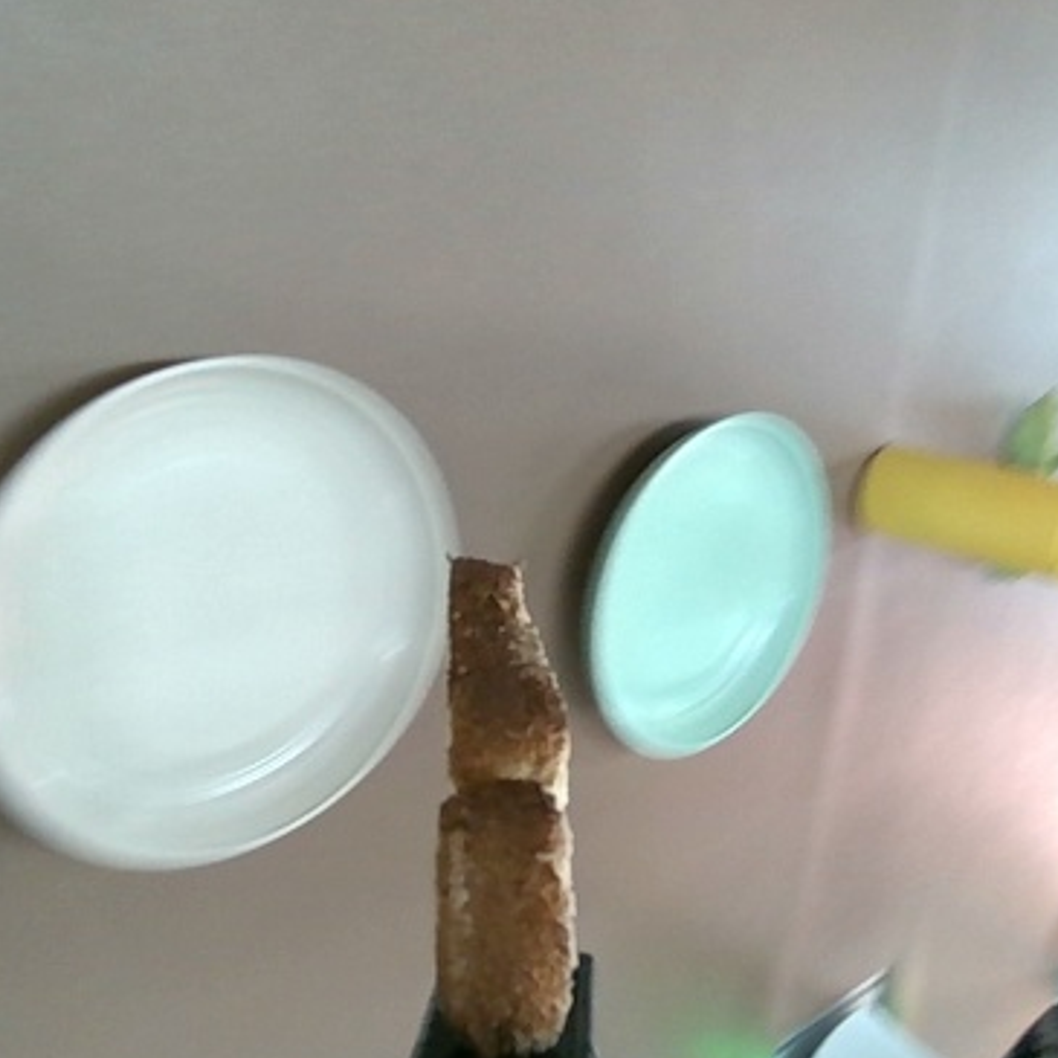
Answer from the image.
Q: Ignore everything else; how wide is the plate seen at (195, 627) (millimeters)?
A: 206 mm
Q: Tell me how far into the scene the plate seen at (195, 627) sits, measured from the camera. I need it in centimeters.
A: 42.1 cm
